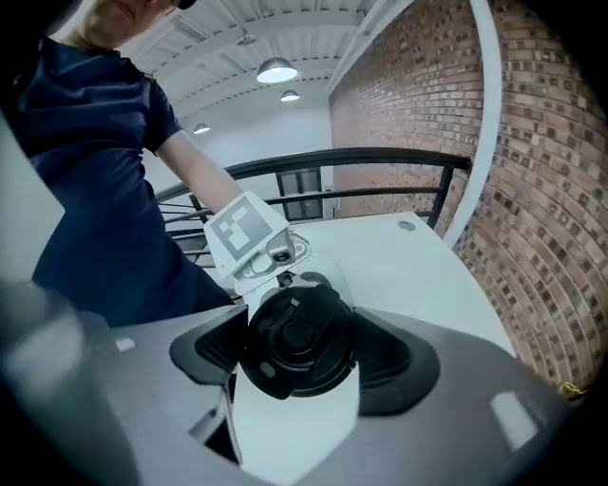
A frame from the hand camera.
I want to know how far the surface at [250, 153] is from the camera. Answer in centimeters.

398.6cm.

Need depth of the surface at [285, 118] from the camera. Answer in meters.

3.453m.

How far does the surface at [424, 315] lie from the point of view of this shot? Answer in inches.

9.4in.

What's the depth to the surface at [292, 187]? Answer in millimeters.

3978mm.

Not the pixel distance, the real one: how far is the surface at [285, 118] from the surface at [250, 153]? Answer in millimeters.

1523mm.

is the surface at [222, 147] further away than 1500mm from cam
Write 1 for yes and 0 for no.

1

